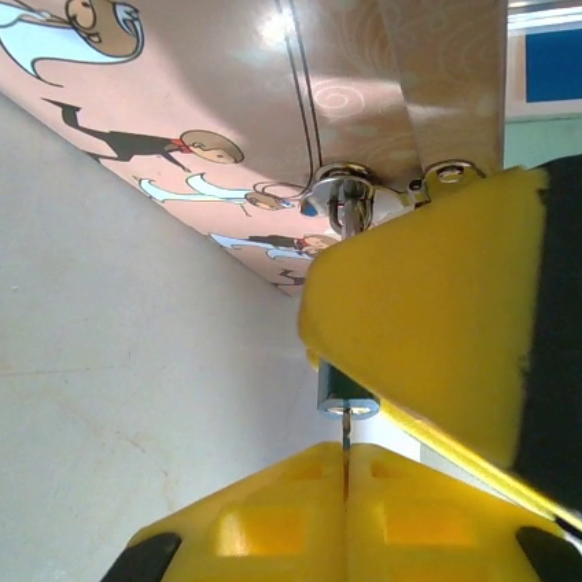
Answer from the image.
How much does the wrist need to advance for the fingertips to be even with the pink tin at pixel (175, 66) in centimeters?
approx. 1.3cm
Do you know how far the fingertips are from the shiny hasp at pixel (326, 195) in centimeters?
approx. 5.3cm
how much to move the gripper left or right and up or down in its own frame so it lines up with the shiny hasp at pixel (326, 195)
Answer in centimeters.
0.4cm to the left / 3.8cm up
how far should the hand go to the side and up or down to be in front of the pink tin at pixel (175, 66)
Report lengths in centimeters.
2.5cm to the left / 6.5cm up
